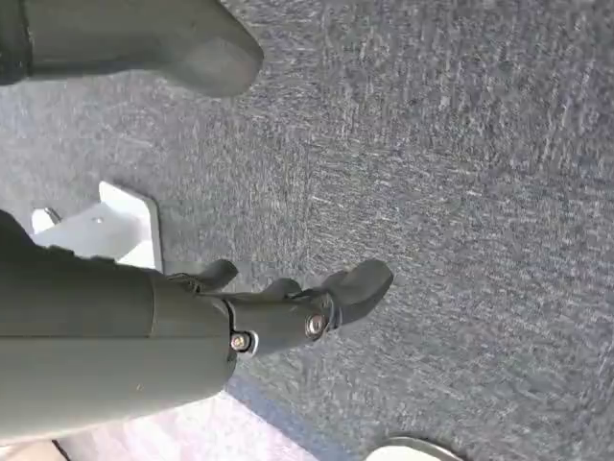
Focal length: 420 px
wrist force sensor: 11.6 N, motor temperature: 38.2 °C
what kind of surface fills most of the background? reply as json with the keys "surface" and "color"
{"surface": "carpet", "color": "grey"}
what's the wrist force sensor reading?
11.6 N
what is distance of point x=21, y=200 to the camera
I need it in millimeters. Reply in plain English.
Roughly 1739 mm from the viewpoint.
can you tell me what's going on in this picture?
a dark robotic hand with its fingers extended is seen over a grey carpet, with a few white objects partly in view around the edges.
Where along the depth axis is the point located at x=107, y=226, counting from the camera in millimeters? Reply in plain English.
That's 1097 mm.
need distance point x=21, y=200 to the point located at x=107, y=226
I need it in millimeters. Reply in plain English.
It comes to 973 mm.
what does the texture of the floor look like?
speckled and fibrous
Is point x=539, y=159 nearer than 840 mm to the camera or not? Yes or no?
Yes.
